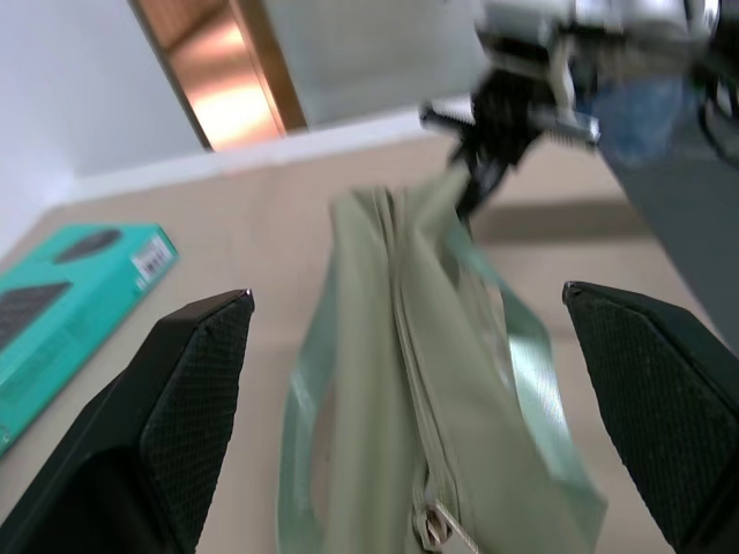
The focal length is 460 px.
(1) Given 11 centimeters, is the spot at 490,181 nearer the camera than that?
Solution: No.
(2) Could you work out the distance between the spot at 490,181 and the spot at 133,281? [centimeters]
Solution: 36.4 centimeters.
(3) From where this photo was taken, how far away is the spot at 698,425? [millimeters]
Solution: 63 millimeters.
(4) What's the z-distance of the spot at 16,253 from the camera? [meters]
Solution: 0.613 meters.
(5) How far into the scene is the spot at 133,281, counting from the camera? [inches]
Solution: 17.8 inches.
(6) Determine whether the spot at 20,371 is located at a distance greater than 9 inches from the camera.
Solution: Yes.
